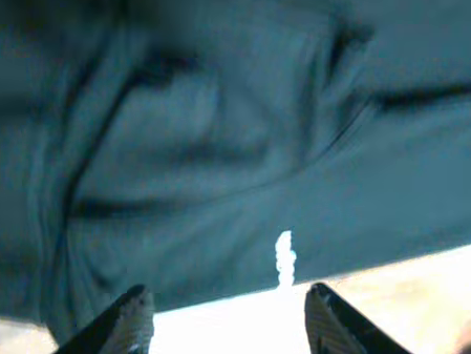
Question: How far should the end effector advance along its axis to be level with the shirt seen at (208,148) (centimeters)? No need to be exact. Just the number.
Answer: 13

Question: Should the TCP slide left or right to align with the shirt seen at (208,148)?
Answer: left

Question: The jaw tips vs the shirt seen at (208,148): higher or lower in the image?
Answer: lower

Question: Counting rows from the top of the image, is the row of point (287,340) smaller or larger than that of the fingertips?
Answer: larger

